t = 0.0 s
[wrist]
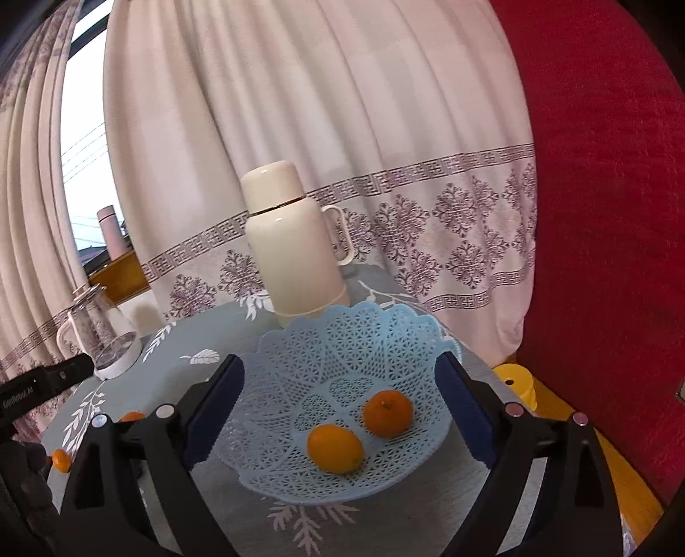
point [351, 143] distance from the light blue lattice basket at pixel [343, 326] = 17 inches.
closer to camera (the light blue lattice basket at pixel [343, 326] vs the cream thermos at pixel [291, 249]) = The light blue lattice basket.
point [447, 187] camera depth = 24 inches.
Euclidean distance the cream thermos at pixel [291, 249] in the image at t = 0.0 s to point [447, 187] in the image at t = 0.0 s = 19 inches.
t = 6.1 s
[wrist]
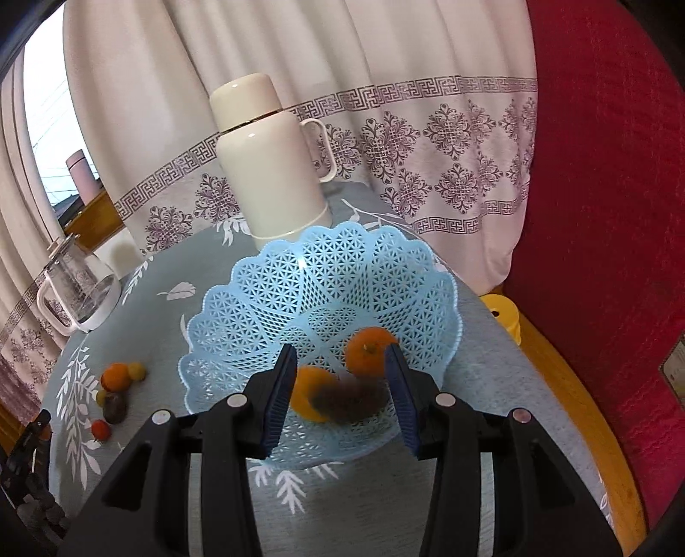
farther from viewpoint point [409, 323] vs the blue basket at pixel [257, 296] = The blue basket at pixel [257, 296].
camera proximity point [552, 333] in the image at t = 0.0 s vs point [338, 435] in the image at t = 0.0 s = Point [338, 435] in the image at t = 0.0 s.
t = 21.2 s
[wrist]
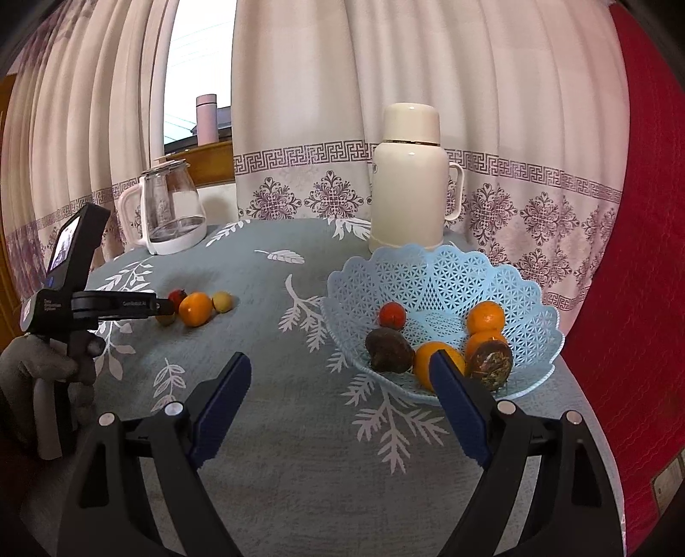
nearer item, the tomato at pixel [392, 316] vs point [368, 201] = The tomato at pixel [392, 316].
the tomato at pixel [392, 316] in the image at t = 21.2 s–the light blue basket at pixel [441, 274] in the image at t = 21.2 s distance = 4 inches.
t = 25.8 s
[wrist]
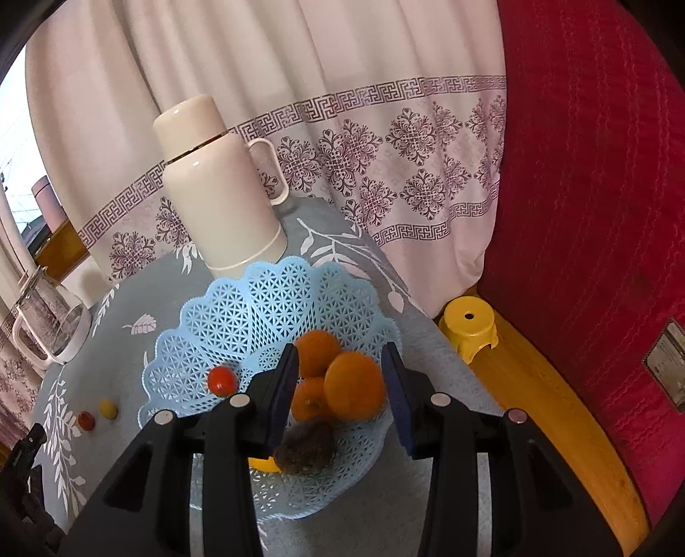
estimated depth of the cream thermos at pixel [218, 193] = 11 inches.
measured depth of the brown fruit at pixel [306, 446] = 5 inches.
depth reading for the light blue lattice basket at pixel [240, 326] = 10 inches.
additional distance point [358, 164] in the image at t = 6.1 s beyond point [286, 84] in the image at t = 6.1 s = 6 inches.
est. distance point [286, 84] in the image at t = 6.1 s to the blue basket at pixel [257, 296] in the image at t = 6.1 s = 18 inches.
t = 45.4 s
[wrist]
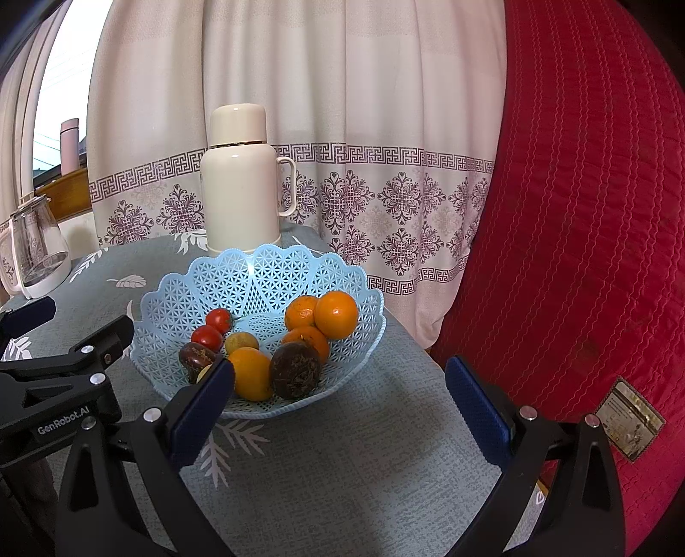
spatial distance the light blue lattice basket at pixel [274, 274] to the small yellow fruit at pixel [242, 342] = 4 inches.
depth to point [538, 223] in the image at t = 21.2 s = 22 inches.
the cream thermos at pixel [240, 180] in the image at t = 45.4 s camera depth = 13 inches.
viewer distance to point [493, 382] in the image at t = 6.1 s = 6 inches.
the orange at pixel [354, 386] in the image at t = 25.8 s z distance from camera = 5 inches.
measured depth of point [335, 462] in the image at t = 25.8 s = 5 inches.
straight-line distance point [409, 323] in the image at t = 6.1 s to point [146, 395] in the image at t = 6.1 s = 12 inches.
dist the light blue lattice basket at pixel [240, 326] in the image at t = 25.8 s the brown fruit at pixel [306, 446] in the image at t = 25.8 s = 6 inches.
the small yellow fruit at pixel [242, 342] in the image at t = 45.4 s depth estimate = 8 inches.
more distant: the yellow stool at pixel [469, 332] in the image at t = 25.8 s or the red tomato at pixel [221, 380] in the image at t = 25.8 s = The yellow stool.
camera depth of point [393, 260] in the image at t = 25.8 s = 31 inches.
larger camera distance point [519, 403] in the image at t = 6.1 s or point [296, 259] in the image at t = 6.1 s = Point [296, 259] in the image at t = 6.1 s.
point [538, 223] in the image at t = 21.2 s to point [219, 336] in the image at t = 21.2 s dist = 30 inches.
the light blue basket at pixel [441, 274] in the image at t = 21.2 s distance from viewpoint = 12 inches.
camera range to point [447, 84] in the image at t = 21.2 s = 18 inches.
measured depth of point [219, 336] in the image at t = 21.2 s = 10 inches.
